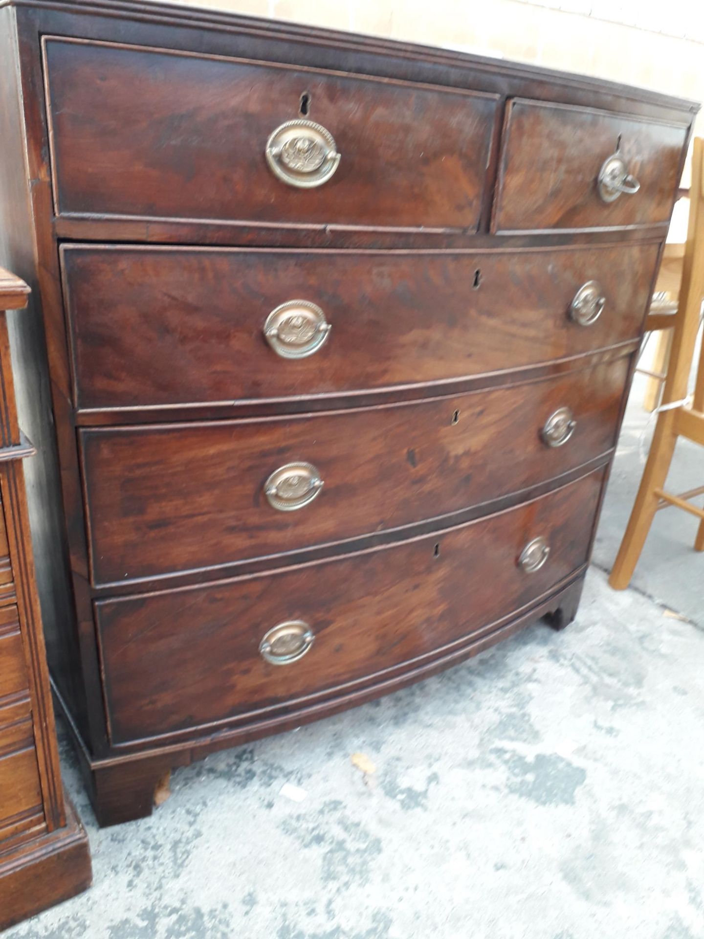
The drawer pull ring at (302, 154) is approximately 0.3 ft in width.
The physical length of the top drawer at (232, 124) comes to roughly 1.7 ft.
